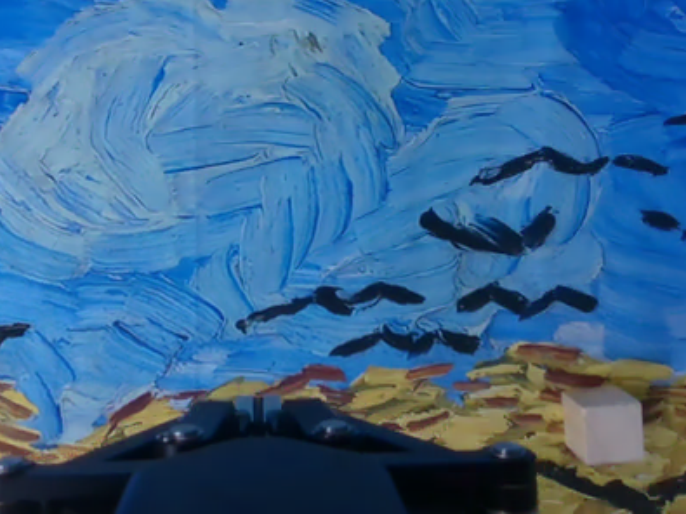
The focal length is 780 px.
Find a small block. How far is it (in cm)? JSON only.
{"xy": [605, 441], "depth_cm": 39.6}
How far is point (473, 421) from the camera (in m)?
0.424
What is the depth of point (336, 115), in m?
0.417
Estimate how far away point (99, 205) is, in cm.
41.8
